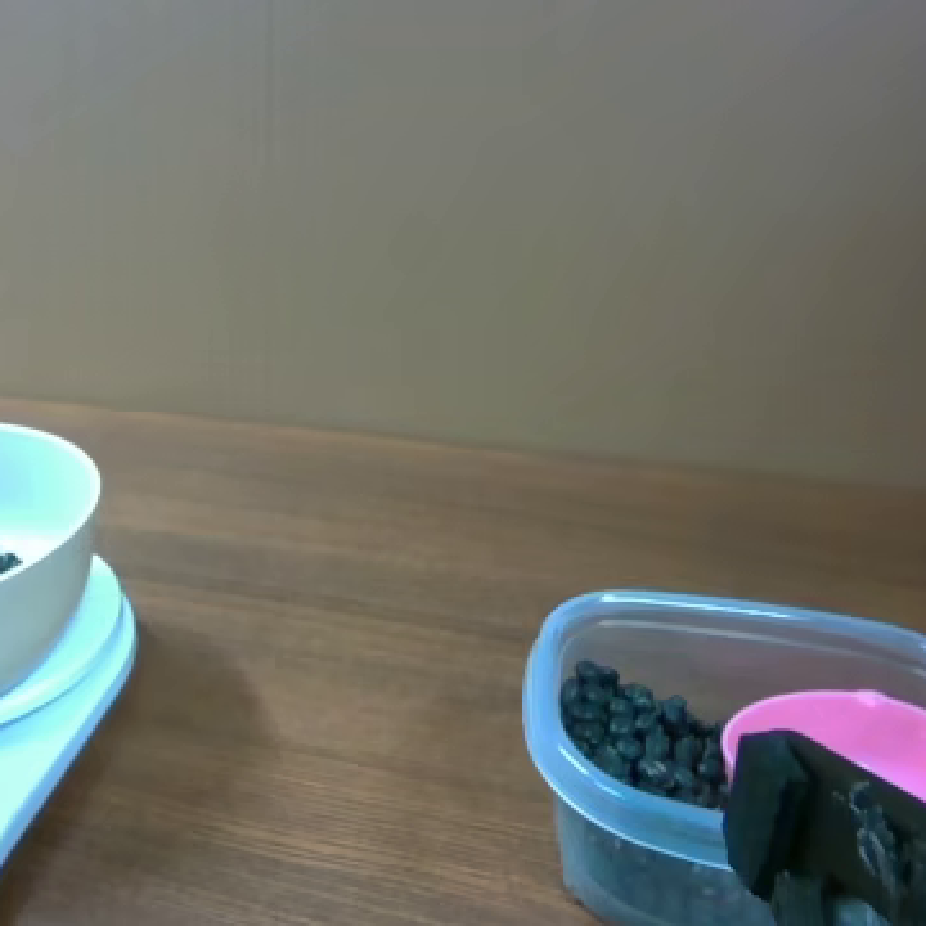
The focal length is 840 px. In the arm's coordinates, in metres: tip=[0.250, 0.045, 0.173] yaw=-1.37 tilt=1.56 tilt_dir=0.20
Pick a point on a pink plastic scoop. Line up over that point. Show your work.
Pink plastic scoop: pixel (880, 731)
Where the gripper would land: below the picture
Gap right in the picture ≈ 0.182 m
Gap up in the picture ≈ 0.146 m
Picture right, in the arm's axes = (cos(yaw), sin(yaw)) = (cos(-1.37), sin(-1.37)) = (0.199, -0.980)
Picture up, in the arm's axes = (-sin(yaw), cos(yaw)) = (0.980, 0.199)
Move = gap right × picture right + gap up × picture up = 0.182 × (0.199, -0.980) + 0.146 × (0.980, 0.199) = (0.179, -0.149) m
New position = tip + move = (0.250, 0.045) + (0.179, -0.149) = (0.429, -0.104) m
Distance to move = √(0.179² + (-0.149)²) = 0.233 m
Already lined up (within 0.02 m)? 0.233 ≥ 0.02, so no
